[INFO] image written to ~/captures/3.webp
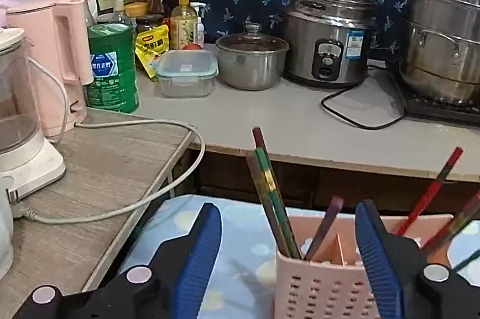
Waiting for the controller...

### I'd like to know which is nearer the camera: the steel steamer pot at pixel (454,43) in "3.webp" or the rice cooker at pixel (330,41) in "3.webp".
The steel steamer pot.

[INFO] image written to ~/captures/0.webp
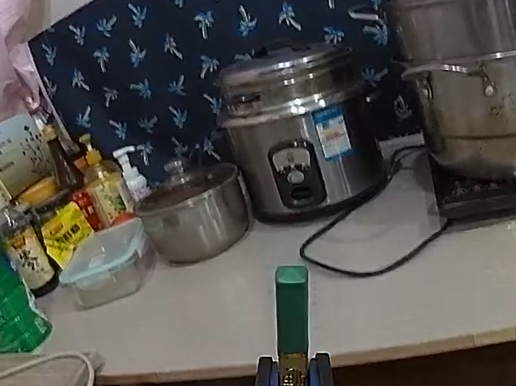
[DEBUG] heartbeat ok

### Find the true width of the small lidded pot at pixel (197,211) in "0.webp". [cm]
~17.3 cm.

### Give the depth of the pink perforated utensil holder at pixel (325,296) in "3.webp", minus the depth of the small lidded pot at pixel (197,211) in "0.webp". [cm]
-47.2 cm.

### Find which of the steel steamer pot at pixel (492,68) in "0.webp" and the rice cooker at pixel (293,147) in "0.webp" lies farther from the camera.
The rice cooker.

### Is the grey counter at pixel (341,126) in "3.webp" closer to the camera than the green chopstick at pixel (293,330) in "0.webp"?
No.

